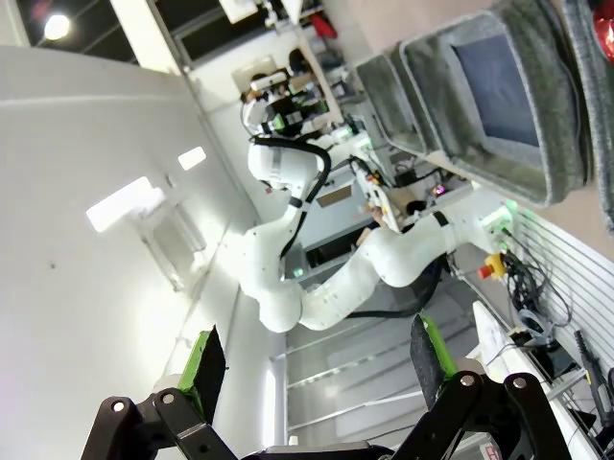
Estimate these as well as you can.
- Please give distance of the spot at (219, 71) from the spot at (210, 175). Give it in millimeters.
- Around 1973mm.
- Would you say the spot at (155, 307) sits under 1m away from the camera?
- no
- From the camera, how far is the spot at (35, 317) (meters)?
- I'd say 1.323m.
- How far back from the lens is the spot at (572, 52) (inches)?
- The spot at (572, 52) sits about 9.2in away.
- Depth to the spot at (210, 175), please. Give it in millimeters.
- The camera is 4745mm from the spot at (210, 175).
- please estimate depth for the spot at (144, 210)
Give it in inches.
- It's about 105.2in away.
